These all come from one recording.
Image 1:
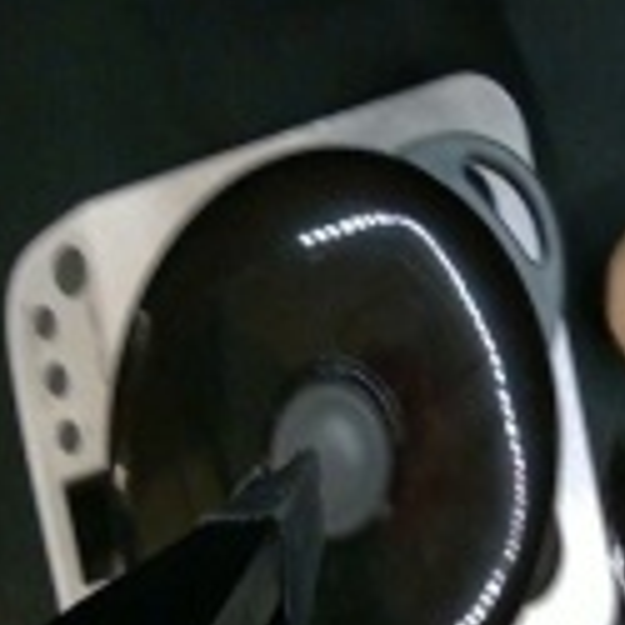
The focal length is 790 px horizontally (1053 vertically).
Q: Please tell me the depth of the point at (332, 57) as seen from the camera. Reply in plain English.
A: Along the camera's viewing axis, the point at (332, 57) is 32.1 centimeters out.
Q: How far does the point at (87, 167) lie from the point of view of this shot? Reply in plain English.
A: In camera coordinates, the point at (87, 167) has a depth of 32.4 centimeters.
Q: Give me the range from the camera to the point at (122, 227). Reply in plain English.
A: Looking through the camera, the point at (122, 227) is about 31.0 centimeters away.
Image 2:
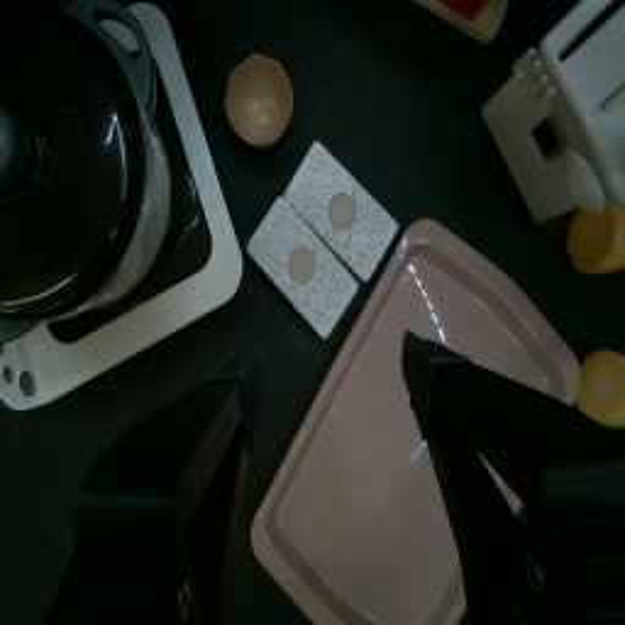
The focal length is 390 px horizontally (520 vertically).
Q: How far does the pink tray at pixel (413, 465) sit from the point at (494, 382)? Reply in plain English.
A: The actual distance between the point at (494, 382) and the pink tray at pixel (413, 465) is close to 20.6 centimeters.
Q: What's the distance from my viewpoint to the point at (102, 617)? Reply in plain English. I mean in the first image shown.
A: The distance from the camera to the point at (102, 617) is 9.2 centimeters.
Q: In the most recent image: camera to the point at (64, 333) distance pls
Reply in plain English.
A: The point at (64, 333) appears at a camera distance of 24.4 centimeters.
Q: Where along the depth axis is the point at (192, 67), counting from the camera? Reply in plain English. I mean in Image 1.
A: The camera's distance to the point at (192, 67) comes out to 32.5 centimeters.
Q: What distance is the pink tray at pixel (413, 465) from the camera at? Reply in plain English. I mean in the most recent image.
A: The camera sees the pink tray at pixel (413, 465) at a depth of 29.1 centimeters.
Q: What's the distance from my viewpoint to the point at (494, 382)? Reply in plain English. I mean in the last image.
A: The distance between the lens and the point at (494, 382) is 10.1 centimeters.
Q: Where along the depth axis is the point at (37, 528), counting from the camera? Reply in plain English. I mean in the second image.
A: The distance from the camera to the point at (37, 528) is 28.4 centimeters.
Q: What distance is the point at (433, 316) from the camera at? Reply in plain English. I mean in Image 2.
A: The point at (433, 316) sits 29.5 centimeters from the camera.
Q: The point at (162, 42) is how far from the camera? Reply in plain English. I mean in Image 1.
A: Relative to the camera, the point at (162, 42) sits at a depth of 32.6 centimeters.
